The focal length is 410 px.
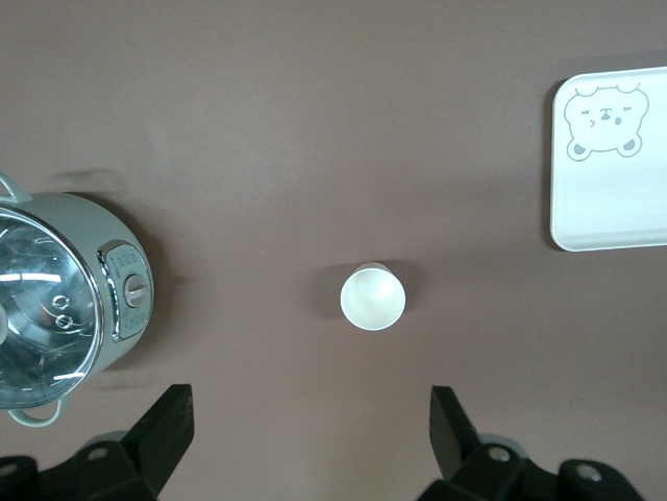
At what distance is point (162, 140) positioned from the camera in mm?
535

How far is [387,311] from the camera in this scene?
1.624 feet

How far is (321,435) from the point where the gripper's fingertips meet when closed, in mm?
494

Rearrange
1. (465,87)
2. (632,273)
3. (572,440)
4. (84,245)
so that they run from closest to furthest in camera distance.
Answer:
(84,245), (465,87), (632,273), (572,440)

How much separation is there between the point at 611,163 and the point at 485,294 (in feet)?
0.76

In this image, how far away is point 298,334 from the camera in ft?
1.91

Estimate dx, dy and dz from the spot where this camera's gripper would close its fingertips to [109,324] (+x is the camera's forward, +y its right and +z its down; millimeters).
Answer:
(299, -252, 17)

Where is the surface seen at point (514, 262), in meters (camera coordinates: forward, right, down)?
(0.549, 0.242, 0.010)

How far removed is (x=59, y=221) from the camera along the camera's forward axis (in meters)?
0.45

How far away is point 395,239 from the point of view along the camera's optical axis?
55.0cm

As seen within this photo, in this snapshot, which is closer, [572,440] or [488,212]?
[488,212]

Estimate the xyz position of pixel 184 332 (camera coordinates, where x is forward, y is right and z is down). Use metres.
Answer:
(0.587, -0.221, 0.113)

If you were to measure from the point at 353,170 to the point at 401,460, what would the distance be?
439 millimetres

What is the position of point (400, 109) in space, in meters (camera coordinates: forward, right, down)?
(0.517, 0.082, -0.187)

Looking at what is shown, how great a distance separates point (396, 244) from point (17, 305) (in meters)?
0.49

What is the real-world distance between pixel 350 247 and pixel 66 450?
1.824 ft

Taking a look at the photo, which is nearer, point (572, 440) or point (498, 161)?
point (498, 161)

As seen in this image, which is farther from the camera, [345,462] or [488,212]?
[345,462]

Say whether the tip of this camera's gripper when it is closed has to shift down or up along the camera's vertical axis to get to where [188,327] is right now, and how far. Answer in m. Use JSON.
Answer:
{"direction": "down", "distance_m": 0.043}

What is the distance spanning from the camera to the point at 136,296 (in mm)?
494

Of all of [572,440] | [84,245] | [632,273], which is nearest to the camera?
[84,245]

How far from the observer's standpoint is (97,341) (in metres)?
0.46

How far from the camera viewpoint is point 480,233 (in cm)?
54.3

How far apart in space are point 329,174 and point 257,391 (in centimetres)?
33.5

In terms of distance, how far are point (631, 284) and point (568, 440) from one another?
248mm

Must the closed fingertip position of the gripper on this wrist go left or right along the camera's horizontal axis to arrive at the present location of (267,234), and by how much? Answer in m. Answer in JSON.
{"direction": "left", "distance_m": 0.085}

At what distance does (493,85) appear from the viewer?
507 millimetres
